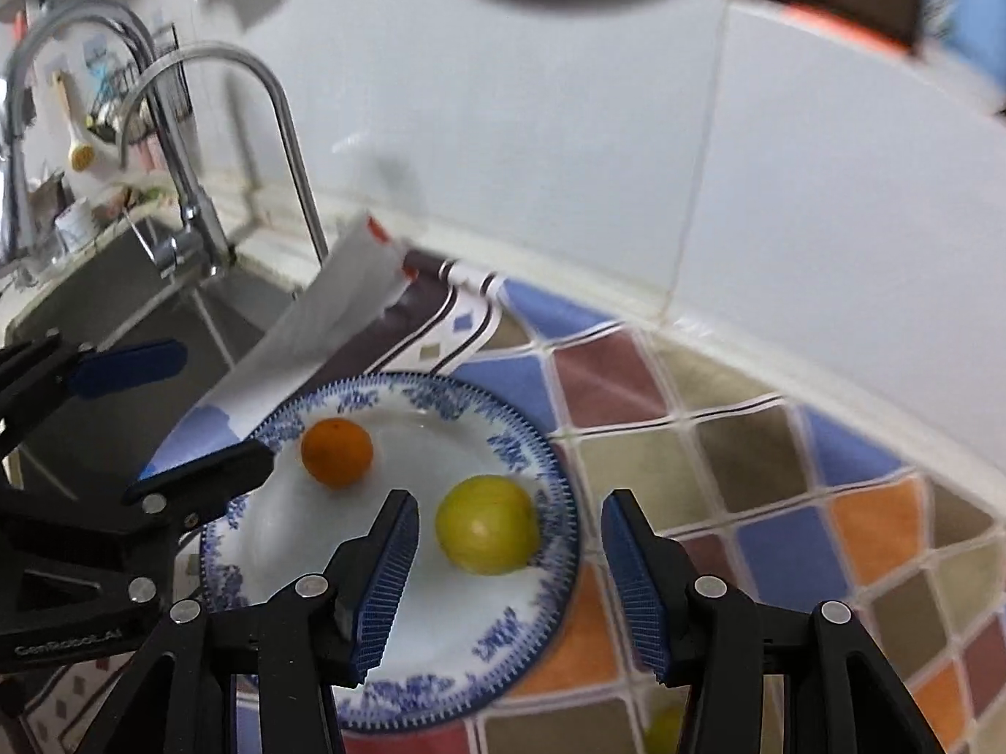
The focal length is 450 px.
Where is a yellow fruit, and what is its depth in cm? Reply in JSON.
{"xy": [487, 522], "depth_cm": 19.2}
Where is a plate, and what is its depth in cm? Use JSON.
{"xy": [541, 459], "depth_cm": 25.2}
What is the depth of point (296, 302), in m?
0.281
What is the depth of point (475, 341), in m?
0.334
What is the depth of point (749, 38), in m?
0.143
